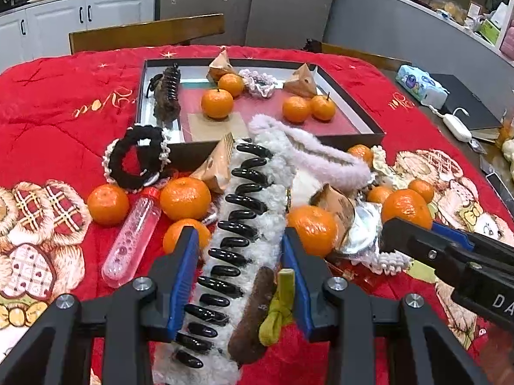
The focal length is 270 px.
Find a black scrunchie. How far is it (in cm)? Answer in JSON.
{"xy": [149, 157], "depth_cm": 24.3}
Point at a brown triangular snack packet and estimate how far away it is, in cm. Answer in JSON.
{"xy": [301, 85], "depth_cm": 40.9}
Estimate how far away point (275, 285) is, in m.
0.098
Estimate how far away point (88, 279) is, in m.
0.176
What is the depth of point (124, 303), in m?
0.066
